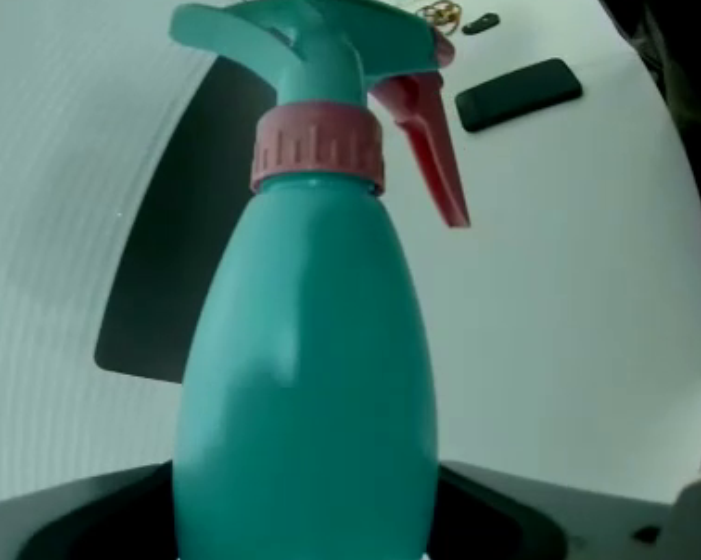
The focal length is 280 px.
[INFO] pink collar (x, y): [318, 151]
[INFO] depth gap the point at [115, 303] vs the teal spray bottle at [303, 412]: 26.3 centimeters
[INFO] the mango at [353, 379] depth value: no mango in this image
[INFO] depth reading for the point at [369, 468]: 5.6 centimeters
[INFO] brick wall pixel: no brick wall in this image
